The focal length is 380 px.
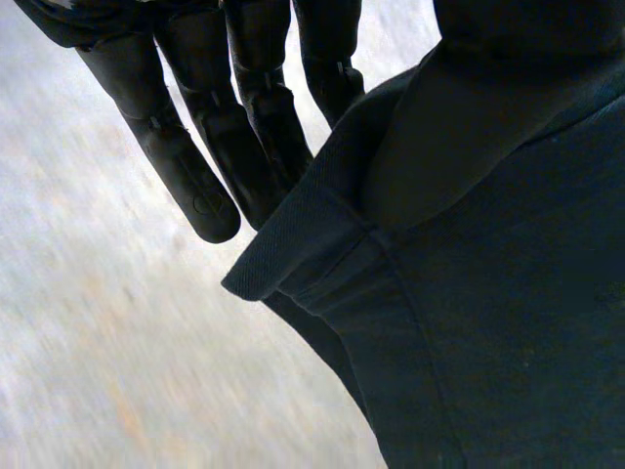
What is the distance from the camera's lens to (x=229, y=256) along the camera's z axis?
1.863 feet

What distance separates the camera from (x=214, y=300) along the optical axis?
55.5cm

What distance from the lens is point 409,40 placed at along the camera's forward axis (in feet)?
2.637

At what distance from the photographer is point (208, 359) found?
21.09 inches

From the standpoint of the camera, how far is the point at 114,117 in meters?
0.595

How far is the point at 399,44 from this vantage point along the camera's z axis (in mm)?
797

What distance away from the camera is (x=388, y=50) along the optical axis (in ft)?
2.589

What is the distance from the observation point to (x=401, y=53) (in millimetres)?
787

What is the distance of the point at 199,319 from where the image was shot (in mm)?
546

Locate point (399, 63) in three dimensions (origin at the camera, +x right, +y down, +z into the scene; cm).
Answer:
(17.6, -35.5, 77.5)
